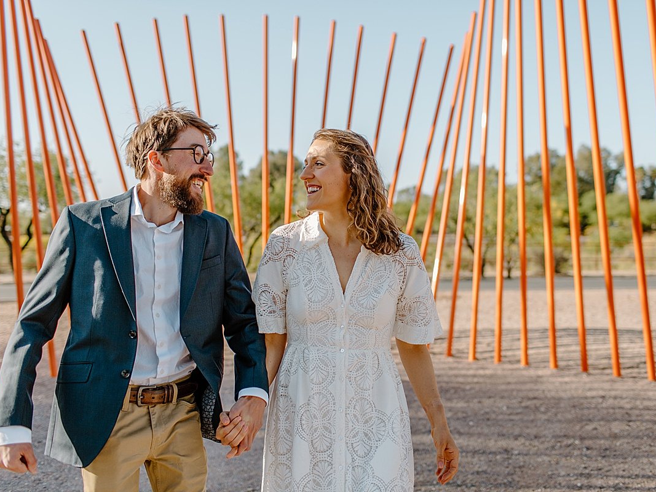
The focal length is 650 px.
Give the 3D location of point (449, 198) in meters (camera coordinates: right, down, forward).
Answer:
(1.16, -0.45, 6.18)

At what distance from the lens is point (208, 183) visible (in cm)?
528

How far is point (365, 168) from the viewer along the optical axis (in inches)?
85.4

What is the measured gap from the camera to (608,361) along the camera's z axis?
251 inches

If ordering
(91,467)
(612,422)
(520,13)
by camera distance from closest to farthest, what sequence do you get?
(91,467)
(612,422)
(520,13)

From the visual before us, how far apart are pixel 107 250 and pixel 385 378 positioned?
3.03 ft

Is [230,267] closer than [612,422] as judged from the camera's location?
Yes

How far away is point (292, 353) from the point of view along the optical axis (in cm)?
205

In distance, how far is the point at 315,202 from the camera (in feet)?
7.01

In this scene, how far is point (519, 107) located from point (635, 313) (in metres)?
7.48

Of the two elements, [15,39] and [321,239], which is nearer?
[321,239]

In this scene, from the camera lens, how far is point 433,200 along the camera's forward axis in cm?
611

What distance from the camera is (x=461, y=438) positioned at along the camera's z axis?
13.9ft

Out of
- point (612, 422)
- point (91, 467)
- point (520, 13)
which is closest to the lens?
point (91, 467)

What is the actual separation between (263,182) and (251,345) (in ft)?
13.4

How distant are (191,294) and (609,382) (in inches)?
182

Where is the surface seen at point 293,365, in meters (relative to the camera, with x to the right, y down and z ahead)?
(-0.11, 0.37, 2.03)

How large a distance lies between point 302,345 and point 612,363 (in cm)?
472

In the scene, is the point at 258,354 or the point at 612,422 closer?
the point at 258,354

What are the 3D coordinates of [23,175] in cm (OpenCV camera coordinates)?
(-858, -199, 1857)

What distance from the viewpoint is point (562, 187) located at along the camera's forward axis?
147 ft

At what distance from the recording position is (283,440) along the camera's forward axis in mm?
1988

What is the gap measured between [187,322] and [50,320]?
0.39m
